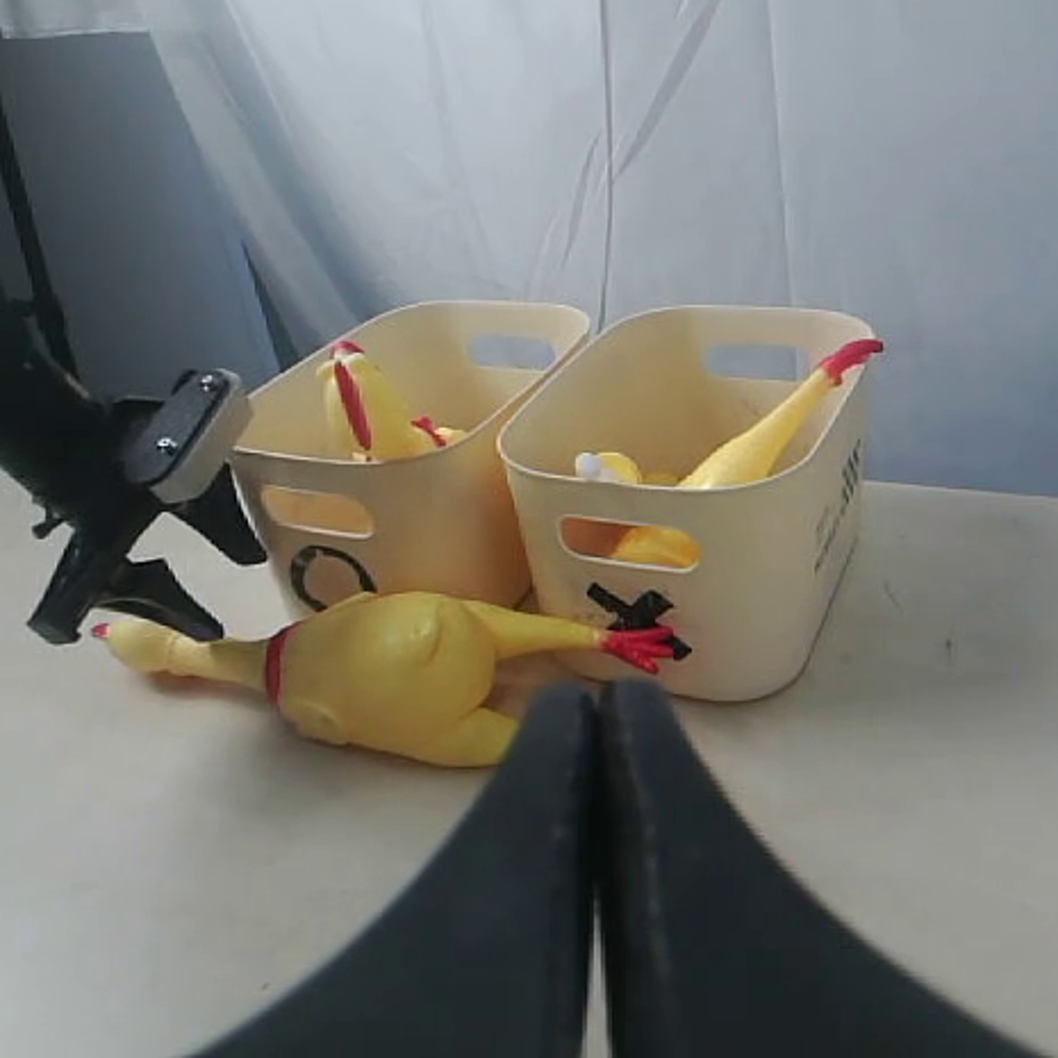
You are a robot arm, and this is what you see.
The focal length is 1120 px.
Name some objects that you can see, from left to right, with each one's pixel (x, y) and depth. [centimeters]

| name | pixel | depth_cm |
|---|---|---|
| yellow rubber chicken | [367, 417] | 62.6 |
| yellow rubber chicken | [410, 674] | 56.6 |
| beige plastic bin | [442, 519] | 63.2 |
| beige plastic bin | [663, 390] | 78.6 |
| yellow rubber chicken | [751, 456] | 64.0 |

